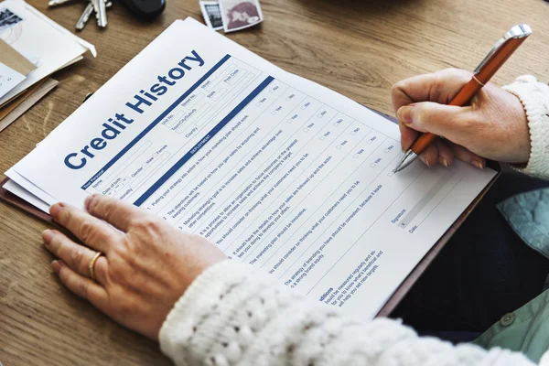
What's the z-distance of the white paper form at [256, 169] from the camera, in m? Just the number. 0.588
depth from camera for the orange pen at [473, 84]
(in m) Just the number. 0.574
Work out whether pixel [44, 32] or pixel [166, 257] is the more distant one. pixel [44, 32]
Could you tell me how far apart the orange pen at [473, 84] and the white paper form at [256, 169] really are, in m? Just the number. 0.161
What's the depth to pixel [330, 115], in m? Just the number. 0.613
Tell me the distance from the viewpoint to the pen clip. (in m) Just the number. 0.542
